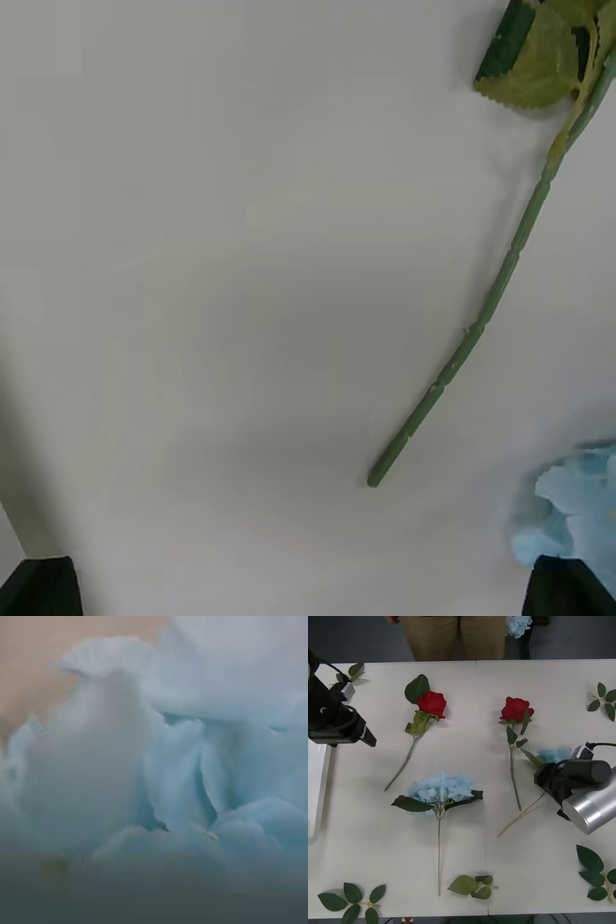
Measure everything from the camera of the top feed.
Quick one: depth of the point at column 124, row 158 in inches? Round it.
7
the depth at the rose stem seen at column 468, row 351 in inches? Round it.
9
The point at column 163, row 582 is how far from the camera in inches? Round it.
10
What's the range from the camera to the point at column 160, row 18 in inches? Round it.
6
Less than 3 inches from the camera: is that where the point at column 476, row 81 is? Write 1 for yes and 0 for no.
0
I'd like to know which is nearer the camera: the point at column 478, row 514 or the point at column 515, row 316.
point at column 515, row 316
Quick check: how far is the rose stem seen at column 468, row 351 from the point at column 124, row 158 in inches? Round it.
6
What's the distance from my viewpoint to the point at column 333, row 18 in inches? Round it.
7
